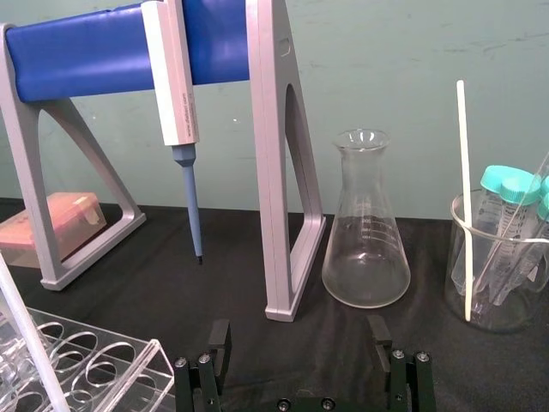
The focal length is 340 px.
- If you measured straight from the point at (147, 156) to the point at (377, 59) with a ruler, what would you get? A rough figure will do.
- About 59cm
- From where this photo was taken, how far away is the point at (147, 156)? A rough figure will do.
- About 86cm
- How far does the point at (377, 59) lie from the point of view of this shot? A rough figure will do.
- About 57cm
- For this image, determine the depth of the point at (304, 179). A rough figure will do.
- About 39cm
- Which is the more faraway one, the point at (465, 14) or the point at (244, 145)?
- The point at (244, 145)
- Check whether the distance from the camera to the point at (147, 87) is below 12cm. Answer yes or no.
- No
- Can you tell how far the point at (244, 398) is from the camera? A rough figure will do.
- About 25cm
